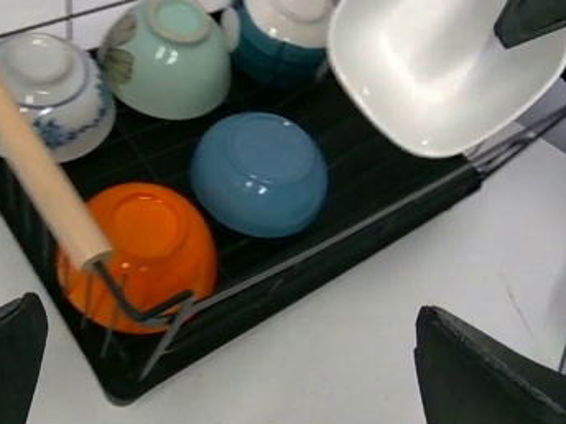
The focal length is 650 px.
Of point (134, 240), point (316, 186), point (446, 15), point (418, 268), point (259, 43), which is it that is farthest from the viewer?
point (418, 268)

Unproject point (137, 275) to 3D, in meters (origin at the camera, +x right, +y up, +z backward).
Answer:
(-0.098, -0.042, -0.427)

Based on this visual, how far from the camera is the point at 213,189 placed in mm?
506

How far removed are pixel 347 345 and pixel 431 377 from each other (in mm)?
436

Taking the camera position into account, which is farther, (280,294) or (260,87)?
(260,87)

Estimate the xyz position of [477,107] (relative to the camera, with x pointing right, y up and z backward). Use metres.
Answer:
(0.100, 0.054, -0.340)

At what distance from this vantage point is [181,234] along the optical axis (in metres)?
0.441

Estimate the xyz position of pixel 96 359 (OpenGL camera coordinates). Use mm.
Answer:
(-132, -104, -447)

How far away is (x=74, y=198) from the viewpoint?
29.7cm

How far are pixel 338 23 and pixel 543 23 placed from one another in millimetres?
95

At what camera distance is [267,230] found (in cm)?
51.0

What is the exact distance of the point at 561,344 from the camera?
0.635 m

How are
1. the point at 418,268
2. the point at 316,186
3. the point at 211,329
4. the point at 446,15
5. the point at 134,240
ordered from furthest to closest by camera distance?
the point at 418,268, the point at 316,186, the point at 211,329, the point at 134,240, the point at 446,15

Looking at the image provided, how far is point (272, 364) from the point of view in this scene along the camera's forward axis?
533 millimetres

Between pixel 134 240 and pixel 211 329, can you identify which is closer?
pixel 134 240

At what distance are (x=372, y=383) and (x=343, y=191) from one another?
17.4cm

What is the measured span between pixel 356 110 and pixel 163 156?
0.684 feet

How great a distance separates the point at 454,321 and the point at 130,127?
0.460 m

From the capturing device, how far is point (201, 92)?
21.90 inches

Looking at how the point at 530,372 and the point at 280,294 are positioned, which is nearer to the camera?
the point at 530,372

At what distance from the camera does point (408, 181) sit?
62.7 centimetres

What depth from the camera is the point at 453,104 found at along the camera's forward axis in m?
0.349

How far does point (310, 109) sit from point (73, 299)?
304 mm
